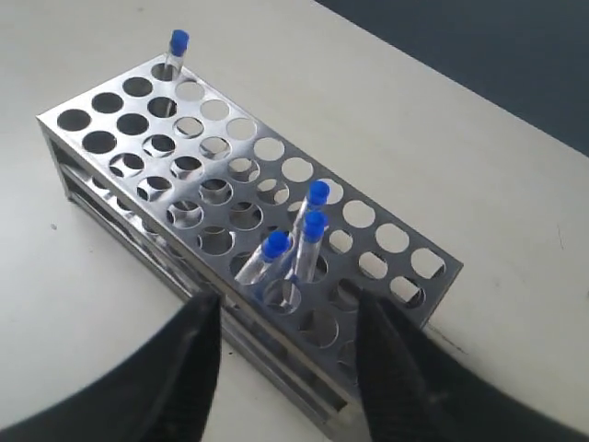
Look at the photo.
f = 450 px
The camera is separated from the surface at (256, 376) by 31 centimetres.
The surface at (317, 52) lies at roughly 57 centimetres from the camera.
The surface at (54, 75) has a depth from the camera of 46 centimetres.
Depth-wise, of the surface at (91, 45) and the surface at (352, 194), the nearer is the surface at (352, 194).
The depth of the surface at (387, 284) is 27 centimetres.
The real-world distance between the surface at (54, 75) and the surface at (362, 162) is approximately 32 centimetres.
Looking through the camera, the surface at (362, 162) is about 46 centimetres away.
